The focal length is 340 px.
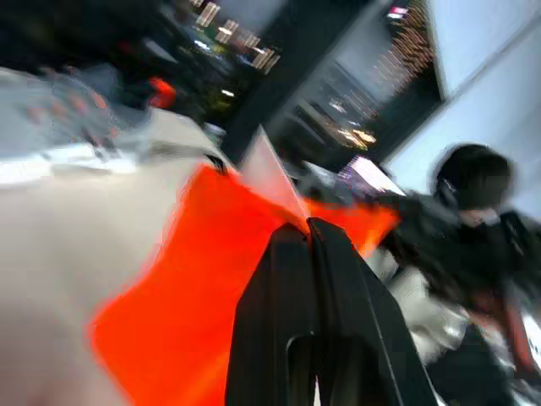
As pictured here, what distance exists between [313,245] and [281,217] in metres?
0.021

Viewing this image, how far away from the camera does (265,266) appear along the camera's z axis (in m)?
0.071

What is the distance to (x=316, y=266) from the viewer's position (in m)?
0.072

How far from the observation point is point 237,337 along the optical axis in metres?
0.062

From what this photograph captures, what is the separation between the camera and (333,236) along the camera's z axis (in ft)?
0.256

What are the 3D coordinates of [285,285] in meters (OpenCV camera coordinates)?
(0.003, 0.016, 0.065)

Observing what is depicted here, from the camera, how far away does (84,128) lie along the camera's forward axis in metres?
0.328

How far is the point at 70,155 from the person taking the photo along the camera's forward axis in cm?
32.6

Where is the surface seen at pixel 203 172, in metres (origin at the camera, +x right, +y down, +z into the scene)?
(-0.029, -0.014, 0.142)

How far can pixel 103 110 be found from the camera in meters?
0.342

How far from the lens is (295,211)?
0.094m

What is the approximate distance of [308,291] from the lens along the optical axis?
6.5cm

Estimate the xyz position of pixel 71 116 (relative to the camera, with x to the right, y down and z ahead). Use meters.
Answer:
(-0.191, -0.085, 0.317)
